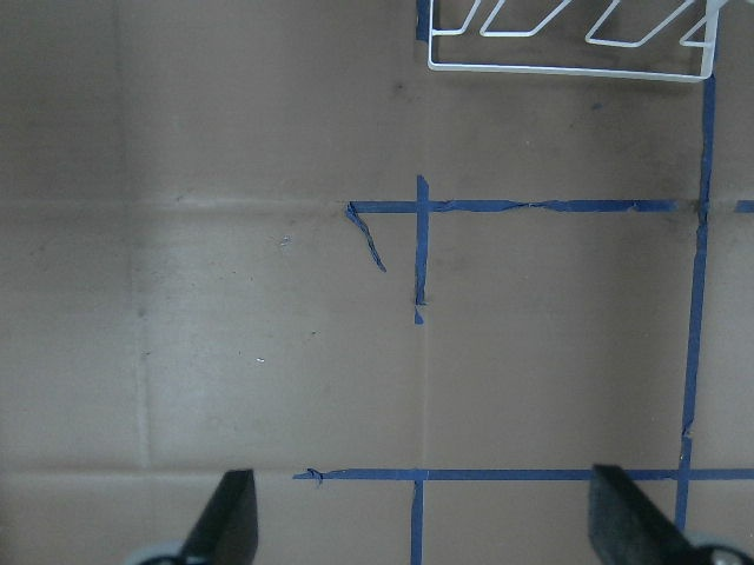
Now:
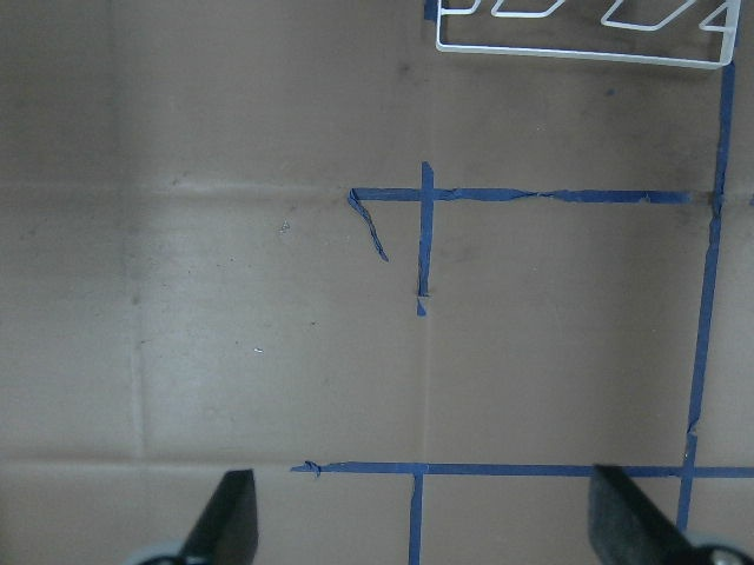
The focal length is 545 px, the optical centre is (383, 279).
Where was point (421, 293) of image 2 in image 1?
[418, 302]
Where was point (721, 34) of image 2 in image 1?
[701, 49]
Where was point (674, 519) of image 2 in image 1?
[673, 520]
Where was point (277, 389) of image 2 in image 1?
[279, 397]
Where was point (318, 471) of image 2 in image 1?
[320, 478]
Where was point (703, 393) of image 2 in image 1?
[696, 396]
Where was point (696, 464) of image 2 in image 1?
[692, 466]
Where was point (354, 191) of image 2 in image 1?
[351, 204]
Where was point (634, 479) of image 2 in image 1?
[632, 480]
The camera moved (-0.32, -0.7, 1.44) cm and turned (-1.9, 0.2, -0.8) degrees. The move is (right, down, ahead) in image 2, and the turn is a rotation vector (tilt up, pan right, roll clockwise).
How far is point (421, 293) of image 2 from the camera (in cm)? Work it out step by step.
Same point in image 1: (418, 302)
Lens distortion: small
With the camera's turn undone = (418, 302) rotated by (1.9, -0.2, 0.8) degrees = (416, 284)
Parallax in y = 284 - 293 = -9 px, too small to triangulate
Depth ≈ 46.1 cm
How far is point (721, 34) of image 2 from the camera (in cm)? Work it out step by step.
Same point in image 1: (701, 49)
Lens distortion: small
With the camera's turn undone = (701, 49) rotated by (1.9, -0.2, 0.8) degrees = (706, 32)
Parallax in x = 706 - 721 = -15 px
Pixels from centre = 706 - 383 = 323 px
Depth = (focal length × move right - pixels from centre × move ahead) / parallax = (545 × (-0.32) - 323 × 1.44) / (-15) = (-174.4 - 465.12) / (-15) = -639.52 / (-15) = 42.6 cm
